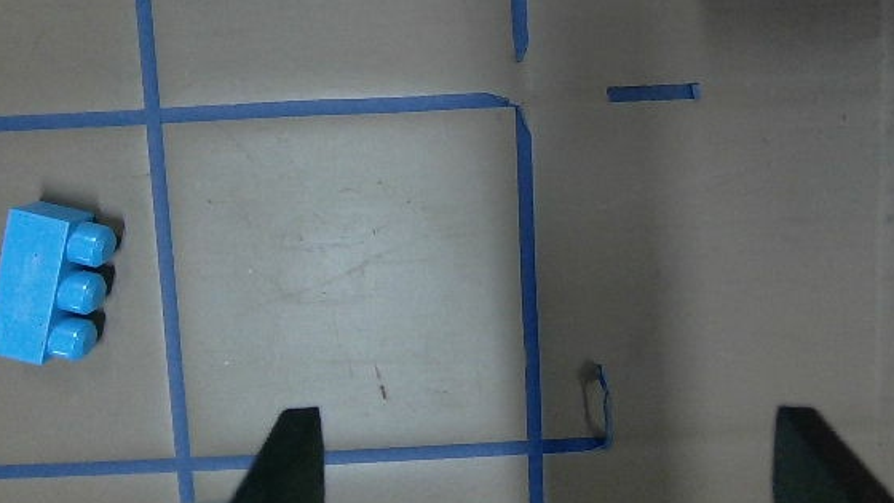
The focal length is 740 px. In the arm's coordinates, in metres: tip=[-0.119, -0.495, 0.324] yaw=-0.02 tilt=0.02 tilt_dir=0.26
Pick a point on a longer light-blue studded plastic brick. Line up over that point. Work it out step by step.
Longer light-blue studded plastic brick: at (47, 293)
Going straight down, the gripper lands at: (506, 188)
Error right in the image ≈ -0.291 m
Error up in the image ≈ -0.058 m
Image right, in the arm's axes = (cos(yaw), sin(yaw)) = (cos(-0.02), sin(-0.02)) = (1.000, -0.020)
Image up, in the arm's axes = (-sin(yaw), cos(yaw)) = (0.020, 1.000)
Move = error right * image right + error up * image up = -0.291 * (1.000, -0.020) + (-0.058) * (0.020, 1.000) = (-0.292, -0.052) m
Target = tip + move = (-0.119, -0.495) + (-0.292, -0.052) = (-0.411, -0.547) m
Distance to move = sqrt((-0.292)^2 + (-0.052)^2) = 0.297 m
Lined up already (within 0.02 m)? 0.297 >= 0.02, so no
